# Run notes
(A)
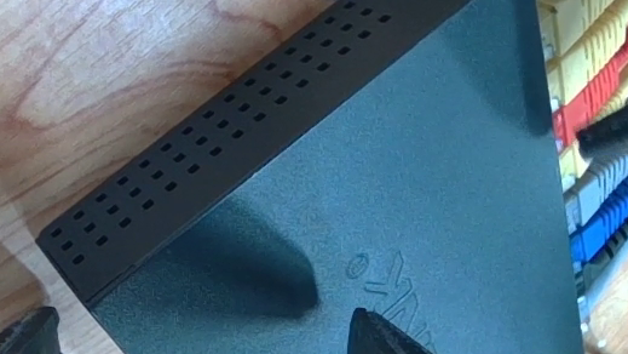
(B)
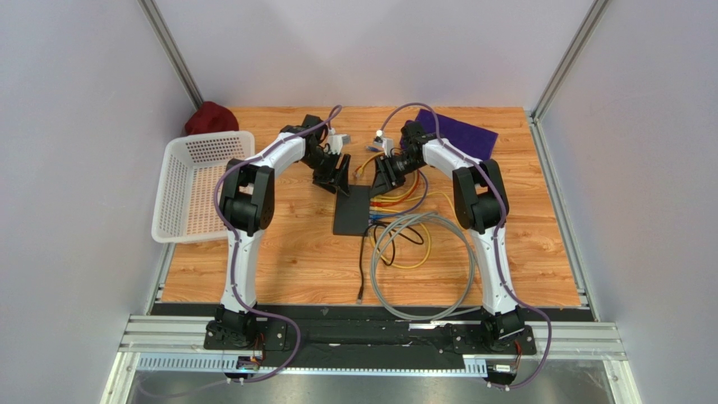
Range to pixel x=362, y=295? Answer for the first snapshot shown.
About 162 millimetres.
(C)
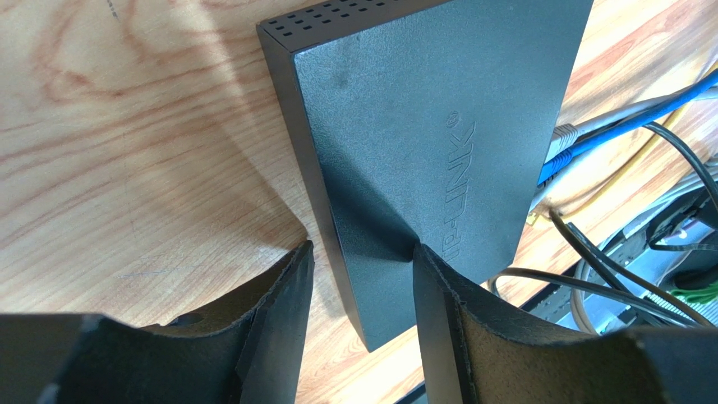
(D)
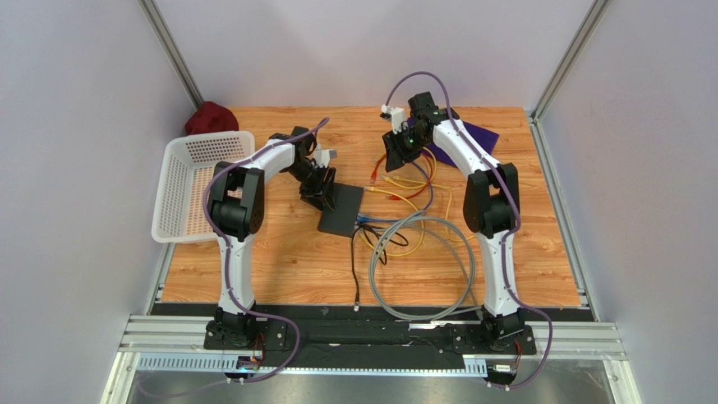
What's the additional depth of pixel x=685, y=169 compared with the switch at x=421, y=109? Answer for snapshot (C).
It's 281 millimetres deeper.
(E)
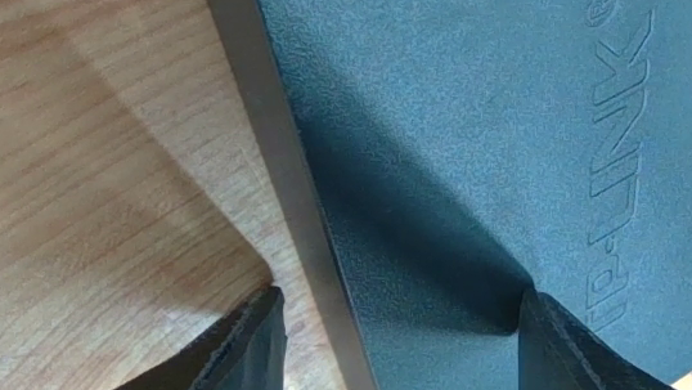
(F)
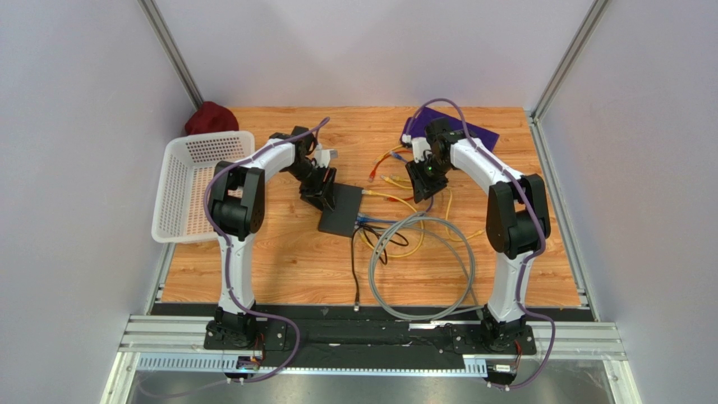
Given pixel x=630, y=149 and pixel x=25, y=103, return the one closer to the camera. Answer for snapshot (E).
Going with pixel x=25, y=103.
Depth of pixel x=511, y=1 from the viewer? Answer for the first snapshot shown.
It's about 152 millimetres away.
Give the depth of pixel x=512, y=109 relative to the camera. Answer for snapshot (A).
167 millimetres.
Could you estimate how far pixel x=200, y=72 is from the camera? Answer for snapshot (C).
About 91 millimetres from the camera.
